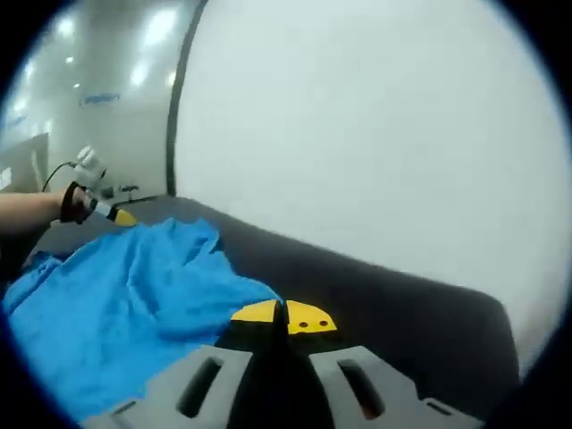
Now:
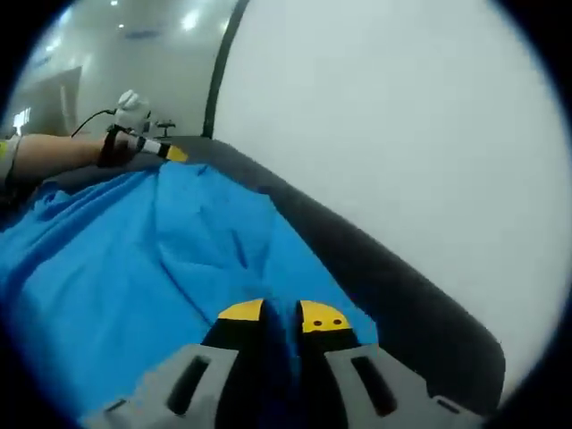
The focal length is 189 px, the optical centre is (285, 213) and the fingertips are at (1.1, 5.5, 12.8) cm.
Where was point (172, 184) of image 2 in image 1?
[147, 239]
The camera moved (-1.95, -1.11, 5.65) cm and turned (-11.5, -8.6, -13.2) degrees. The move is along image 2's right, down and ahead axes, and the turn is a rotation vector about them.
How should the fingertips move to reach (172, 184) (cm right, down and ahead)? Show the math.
Same point in image 1: (147, 239)
Lens distortion: too large to triangulate
Depth ≈ 26.1 cm
Right of the camera ≈ -17.8 cm
Down from the camera ≈ -4.6 cm
Offset = (right, down, depth) - fingertips = (-17.8, -4.6, 26.1) - (1.1, 5.5, 12.8) = (-18.9, -10.1, 13.3) cm
Is that point where the fingertips would close? no
